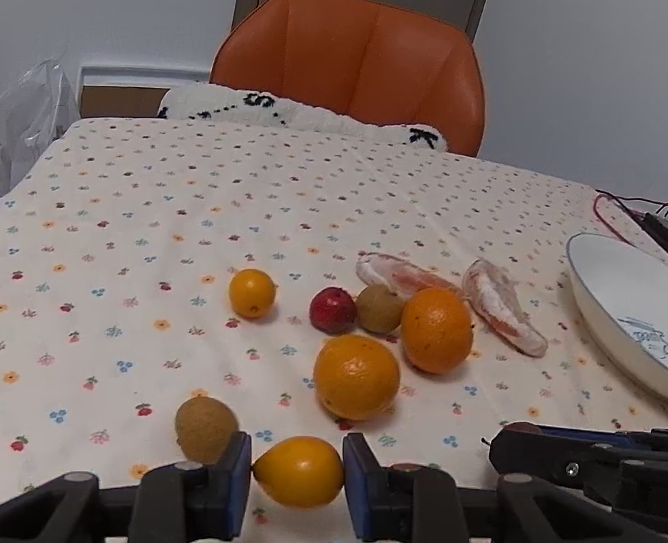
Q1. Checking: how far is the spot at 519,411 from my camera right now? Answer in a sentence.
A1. Looking through the camera, the spot at 519,411 is about 10.2 in away.

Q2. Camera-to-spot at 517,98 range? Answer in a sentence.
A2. From the lens, the spot at 517,98 is about 61.4 in away.

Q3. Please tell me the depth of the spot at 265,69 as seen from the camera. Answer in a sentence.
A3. The spot at 265,69 has a depth from the camera of 33.1 in.

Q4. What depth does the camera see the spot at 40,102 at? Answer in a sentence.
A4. The depth of the spot at 40,102 is 49.9 in.

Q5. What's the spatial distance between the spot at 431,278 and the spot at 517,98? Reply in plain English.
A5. Straight-line distance, the spot at 431,278 to the spot at 517,98: 58.7 in.

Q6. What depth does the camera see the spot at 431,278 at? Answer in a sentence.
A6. In camera coordinates, the spot at 431,278 has a depth of 12.1 in.

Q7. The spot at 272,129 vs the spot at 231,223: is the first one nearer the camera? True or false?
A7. false

